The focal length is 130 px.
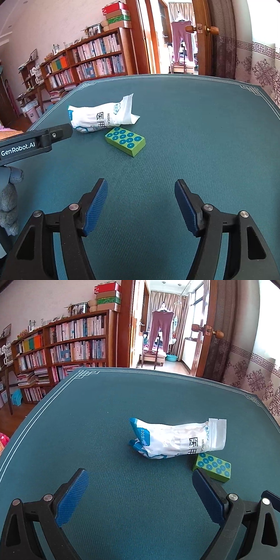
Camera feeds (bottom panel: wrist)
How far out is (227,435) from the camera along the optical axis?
0.747 feet

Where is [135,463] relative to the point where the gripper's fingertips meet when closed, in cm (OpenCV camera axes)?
(-0.8, 1.4, 4.9)

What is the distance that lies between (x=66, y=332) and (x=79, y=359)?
0.37 meters

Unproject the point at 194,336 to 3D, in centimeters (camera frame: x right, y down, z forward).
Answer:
(153.2, -245.5, 305.0)

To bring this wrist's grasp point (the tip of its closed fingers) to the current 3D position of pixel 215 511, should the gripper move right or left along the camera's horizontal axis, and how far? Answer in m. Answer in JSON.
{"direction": "right", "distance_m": 0.048}

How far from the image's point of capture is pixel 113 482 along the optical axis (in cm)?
15.2

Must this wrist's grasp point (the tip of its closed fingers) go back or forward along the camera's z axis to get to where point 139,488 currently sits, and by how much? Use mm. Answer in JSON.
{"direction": "forward", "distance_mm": 21}

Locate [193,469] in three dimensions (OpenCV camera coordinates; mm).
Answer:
(75, 69, 168)

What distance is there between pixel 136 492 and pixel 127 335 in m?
1.41

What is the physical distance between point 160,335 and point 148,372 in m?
2.50

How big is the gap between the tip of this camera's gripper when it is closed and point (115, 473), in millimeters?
54

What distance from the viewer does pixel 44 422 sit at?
22.4 centimetres

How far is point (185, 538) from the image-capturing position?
0.323 ft

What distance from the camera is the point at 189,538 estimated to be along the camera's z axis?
97mm

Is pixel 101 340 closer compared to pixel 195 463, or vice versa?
pixel 195 463

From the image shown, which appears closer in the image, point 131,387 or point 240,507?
point 240,507

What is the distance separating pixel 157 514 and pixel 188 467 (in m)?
0.08

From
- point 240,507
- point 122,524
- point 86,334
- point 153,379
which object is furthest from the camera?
point 86,334

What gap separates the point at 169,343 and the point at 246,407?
2.58 m

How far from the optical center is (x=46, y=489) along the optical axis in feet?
0.42

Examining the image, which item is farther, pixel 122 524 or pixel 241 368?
pixel 241 368

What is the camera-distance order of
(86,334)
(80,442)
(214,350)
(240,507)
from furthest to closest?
1. (86,334)
2. (214,350)
3. (80,442)
4. (240,507)

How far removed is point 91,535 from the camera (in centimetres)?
9.7

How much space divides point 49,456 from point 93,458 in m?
0.08

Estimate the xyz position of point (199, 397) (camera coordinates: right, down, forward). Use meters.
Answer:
(0.157, -0.063, 0.328)

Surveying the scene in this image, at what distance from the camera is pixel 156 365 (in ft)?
10.23

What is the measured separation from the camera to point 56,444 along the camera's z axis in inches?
7.42
